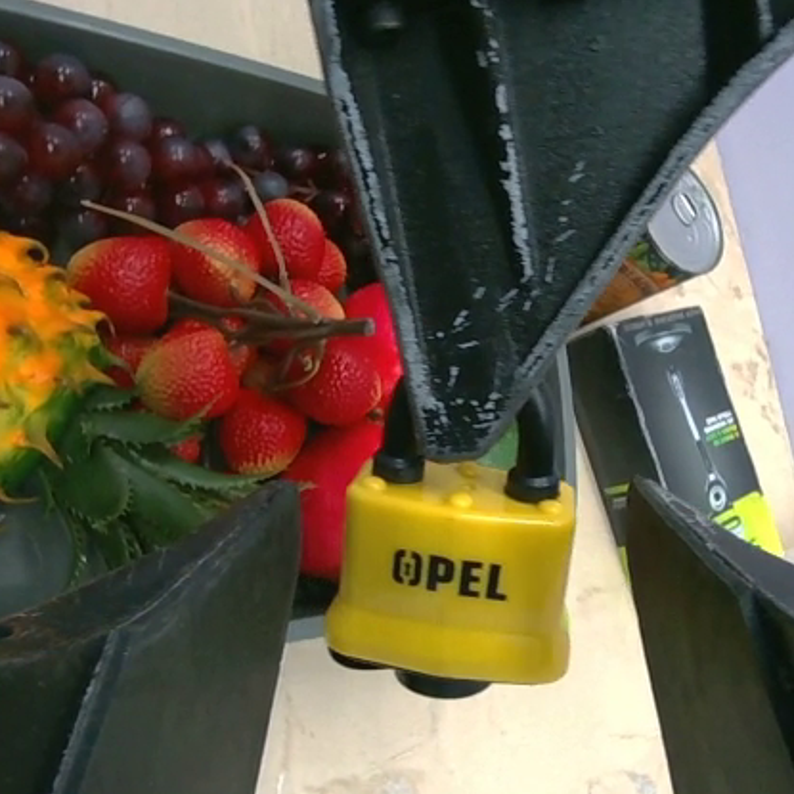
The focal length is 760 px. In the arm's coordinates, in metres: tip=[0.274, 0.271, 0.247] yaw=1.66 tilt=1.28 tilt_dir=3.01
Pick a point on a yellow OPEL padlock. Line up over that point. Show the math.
Yellow OPEL padlock: at (460, 548)
Where the gripper would land: (461, 496)
Offset right in the image ≈ -0.004 m
Offset up in the image ≈ -0.012 m
Image right, in the arm's axes = (cos(yaw), sin(yaw)) = (cos(1.66), sin(1.66)) = (-0.089, 0.996)
Image up, in the arm's axes = (-sin(yaw), cos(yaw)) = (-0.996, -0.089)
Move = offset right × image right + offset up × image up = -0.004 × (-0.089, 0.996) + (-0.012) × (-0.996, -0.089) = (0.012, -0.003) m
Target = tip + move = (0.274, 0.271) + (0.012, -0.003) = (0.286, 0.268) m
Distance to move = √(0.012² + (-0.003)²) = 0.012 m
Lined up already (within 0.02 m)? 0.012 < 0.02, so yes
